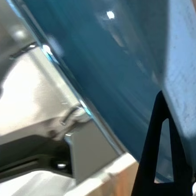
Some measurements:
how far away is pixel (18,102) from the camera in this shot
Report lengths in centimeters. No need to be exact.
I'd say 84 centimeters.
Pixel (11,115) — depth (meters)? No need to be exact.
It's 0.85 meters away.
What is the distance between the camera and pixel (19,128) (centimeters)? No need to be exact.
Close to 86 centimeters.
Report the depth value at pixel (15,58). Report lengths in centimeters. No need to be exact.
Depth: 81 centimeters.
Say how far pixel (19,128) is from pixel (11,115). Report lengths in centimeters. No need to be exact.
About 4 centimeters.
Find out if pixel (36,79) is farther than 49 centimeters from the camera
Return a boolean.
true
